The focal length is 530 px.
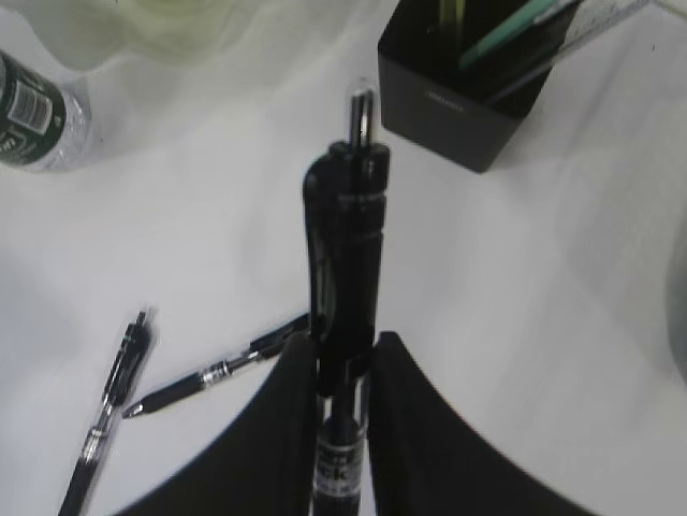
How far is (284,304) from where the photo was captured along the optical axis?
0.334 m

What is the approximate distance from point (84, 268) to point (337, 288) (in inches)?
12.01

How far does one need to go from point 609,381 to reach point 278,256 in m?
0.211

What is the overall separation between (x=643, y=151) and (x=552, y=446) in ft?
0.602

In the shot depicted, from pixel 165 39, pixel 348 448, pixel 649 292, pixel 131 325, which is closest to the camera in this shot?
pixel 348 448

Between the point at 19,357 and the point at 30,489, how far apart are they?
0.084m

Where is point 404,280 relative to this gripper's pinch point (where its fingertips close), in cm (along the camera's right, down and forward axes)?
(3.8, 0.1, 20.7)

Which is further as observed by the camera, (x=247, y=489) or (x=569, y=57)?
(x=569, y=57)

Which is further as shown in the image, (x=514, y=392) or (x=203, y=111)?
(x=203, y=111)

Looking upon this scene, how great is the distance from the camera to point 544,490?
64mm

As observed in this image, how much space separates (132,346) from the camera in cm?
33.4

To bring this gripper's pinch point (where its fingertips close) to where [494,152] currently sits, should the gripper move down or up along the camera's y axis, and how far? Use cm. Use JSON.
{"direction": "up", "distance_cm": 7.1}

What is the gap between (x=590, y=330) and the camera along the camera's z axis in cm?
31.2

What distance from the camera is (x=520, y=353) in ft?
1.035

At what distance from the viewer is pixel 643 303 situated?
31.1 centimetres

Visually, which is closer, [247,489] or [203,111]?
[247,489]

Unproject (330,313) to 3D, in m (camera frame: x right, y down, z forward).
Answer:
(-0.003, 0.015, 0.103)

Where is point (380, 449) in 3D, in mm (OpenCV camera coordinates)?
(6, 39, 98)

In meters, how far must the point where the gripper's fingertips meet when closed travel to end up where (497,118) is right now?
0.157

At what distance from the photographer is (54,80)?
367 millimetres

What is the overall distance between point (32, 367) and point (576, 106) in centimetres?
38.6

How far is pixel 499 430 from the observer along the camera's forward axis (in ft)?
1.023

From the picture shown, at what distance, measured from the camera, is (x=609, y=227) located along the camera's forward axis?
12.50 inches

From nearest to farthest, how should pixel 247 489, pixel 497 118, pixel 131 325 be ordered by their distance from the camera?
pixel 247 489, pixel 497 118, pixel 131 325

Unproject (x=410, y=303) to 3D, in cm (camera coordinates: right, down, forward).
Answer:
(4.0, 4.1, 32.6)

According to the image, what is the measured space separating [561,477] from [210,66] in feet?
1.103

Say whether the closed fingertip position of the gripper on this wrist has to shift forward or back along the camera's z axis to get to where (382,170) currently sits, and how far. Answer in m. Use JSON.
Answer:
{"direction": "back", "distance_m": 0.027}
